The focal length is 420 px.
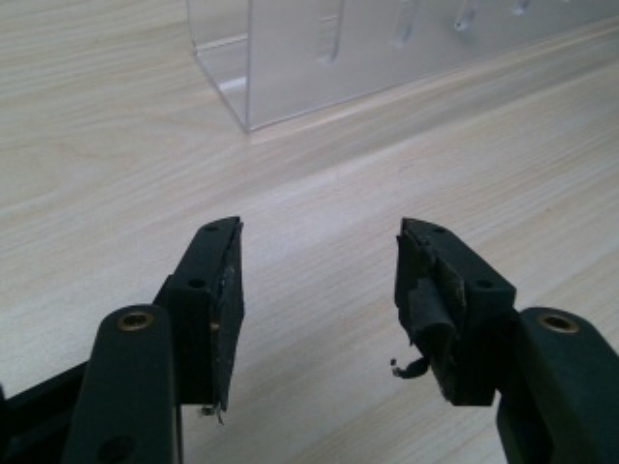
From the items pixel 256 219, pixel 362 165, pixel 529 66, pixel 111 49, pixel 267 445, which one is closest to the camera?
pixel 267 445

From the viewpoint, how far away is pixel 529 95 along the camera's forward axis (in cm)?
23.3

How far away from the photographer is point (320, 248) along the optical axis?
16.2cm

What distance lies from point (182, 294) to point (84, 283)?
3.50 inches

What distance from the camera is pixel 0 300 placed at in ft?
0.434

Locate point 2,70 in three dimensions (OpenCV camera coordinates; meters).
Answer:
(-0.146, -0.077, 0.190)

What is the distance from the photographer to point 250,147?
186mm

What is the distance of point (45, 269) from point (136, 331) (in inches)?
3.93

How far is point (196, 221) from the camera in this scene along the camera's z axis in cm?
16.1

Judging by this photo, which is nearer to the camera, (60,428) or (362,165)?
(60,428)

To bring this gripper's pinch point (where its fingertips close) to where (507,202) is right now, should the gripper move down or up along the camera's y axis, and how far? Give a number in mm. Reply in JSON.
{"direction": "up", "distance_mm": 20}

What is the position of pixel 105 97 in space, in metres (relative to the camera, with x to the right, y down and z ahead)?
(-0.095, -0.063, 0.189)

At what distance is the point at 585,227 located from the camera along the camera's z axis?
0.615ft

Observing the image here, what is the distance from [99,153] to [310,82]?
0.095 metres

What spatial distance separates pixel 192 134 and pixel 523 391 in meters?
0.160

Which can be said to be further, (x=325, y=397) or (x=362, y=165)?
(x=362, y=165)

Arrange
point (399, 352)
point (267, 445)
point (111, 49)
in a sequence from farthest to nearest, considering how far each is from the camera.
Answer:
point (111, 49) > point (399, 352) > point (267, 445)

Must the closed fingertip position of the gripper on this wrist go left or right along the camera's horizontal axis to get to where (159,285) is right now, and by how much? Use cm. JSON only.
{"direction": "left", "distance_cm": 5.6}

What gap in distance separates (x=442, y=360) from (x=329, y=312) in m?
0.069

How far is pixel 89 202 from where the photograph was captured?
15.8 centimetres

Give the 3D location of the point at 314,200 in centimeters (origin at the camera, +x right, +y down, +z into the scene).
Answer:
(0.2, -1.3, 17.5)

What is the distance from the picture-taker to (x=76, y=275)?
14.1 cm

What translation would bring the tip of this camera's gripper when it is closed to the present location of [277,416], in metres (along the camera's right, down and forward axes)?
(-0.014, 0.050, 0.014)

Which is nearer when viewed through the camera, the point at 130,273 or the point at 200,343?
the point at 200,343

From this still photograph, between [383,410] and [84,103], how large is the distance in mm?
180

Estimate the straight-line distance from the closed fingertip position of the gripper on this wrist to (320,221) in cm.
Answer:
5.7

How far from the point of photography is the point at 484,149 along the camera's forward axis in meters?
0.206
